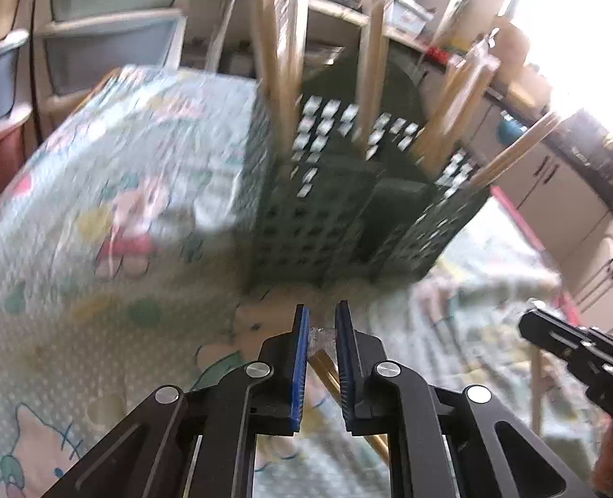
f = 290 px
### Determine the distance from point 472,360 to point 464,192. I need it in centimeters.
15 centimeters

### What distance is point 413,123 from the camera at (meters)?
0.22 meters

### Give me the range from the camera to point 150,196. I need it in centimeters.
23 centimeters

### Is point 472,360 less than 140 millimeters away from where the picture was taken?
no

